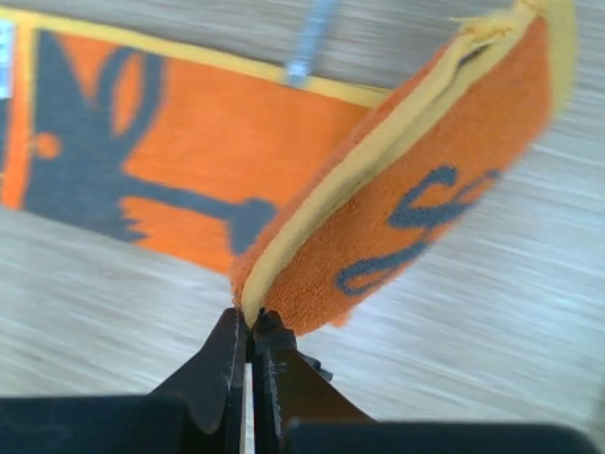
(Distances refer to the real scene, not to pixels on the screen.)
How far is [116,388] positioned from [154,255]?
0.376 feet

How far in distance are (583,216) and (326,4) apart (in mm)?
173

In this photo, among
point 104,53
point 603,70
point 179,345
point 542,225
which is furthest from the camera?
point 179,345

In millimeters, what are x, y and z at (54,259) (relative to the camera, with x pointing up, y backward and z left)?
(-24, -357, 179)

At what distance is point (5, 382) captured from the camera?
0.395m

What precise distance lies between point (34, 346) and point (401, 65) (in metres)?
0.330

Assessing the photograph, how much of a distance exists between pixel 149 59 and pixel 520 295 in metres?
0.252

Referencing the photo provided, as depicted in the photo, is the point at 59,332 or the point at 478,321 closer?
the point at 478,321

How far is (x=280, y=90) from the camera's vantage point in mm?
293

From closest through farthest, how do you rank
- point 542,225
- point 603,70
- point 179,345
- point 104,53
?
point 603,70 → point 542,225 → point 104,53 → point 179,345

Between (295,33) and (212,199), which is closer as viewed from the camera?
(295,33)

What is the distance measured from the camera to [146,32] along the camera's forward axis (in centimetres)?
30.7

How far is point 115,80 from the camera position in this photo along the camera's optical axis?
31.3cm

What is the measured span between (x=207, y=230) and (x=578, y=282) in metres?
0.210

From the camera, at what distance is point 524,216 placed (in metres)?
0.282

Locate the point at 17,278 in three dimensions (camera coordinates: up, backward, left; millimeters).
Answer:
(-38, -369, 214)

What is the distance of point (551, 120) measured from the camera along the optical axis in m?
0.269

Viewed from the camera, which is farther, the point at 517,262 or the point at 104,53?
the point at 104,53

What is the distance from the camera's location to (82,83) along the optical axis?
31.8cm

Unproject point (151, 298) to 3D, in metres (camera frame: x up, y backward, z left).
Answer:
(-0.049, -0.346, 0.104)

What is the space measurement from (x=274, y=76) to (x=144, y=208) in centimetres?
11.5

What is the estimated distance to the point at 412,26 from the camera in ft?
0.901

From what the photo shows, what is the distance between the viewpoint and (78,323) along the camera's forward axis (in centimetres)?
36.5
